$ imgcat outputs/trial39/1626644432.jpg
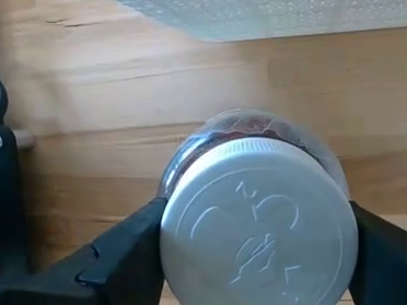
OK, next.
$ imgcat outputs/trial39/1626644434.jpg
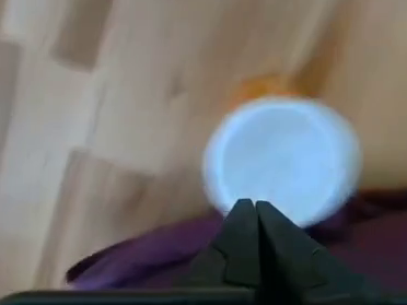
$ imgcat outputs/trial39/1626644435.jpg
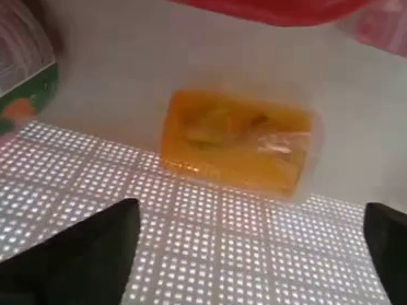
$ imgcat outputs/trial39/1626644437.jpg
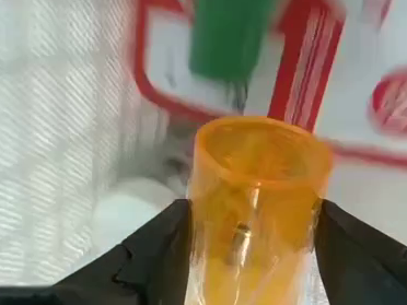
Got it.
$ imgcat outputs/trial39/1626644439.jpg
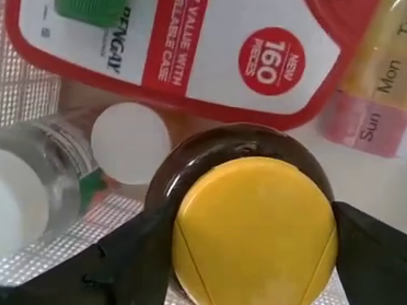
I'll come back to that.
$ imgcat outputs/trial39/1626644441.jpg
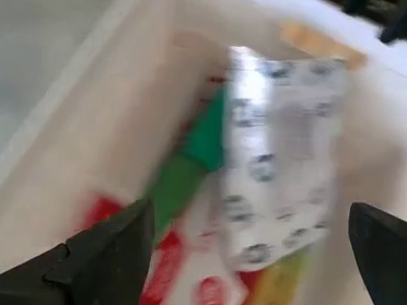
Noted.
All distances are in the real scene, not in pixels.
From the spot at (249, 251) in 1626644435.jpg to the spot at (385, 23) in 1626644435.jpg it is 4.4 inches.
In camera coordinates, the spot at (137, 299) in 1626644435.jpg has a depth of 5.1 inches.
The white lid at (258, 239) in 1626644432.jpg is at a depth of 3.3 inches.
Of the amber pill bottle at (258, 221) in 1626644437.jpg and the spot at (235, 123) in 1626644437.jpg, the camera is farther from the spot at (235, 123) in 1626644437.jpg.
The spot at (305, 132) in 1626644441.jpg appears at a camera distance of 11.6 inches.
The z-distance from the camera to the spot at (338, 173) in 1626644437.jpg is 9.0 inches.
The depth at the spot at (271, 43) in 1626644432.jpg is 7.1 inches.
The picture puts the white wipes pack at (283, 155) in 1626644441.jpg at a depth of 11.5 inches.
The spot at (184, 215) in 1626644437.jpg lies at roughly 3.7 inches from the camera.
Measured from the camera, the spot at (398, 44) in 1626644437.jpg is 7.5 inches away.
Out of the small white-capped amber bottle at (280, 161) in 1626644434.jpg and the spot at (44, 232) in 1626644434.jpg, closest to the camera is the small white-capped amber bottle at (280, 161) in 1626644434.jpg.
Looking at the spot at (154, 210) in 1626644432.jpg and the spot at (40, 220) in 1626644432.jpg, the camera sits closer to the spot at (154, 210) in 1626644432.jpg.
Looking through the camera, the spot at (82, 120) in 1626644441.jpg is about 10.1 inches away.
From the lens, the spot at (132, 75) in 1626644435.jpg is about 6.8 inches away.
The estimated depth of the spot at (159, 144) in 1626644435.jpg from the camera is 7.6 inches.
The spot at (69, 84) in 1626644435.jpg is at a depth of 7.0 inches.
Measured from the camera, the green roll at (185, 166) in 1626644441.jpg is 12.9 inches away.
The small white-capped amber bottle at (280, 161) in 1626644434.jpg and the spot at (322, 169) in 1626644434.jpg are 0.6 inches apart.
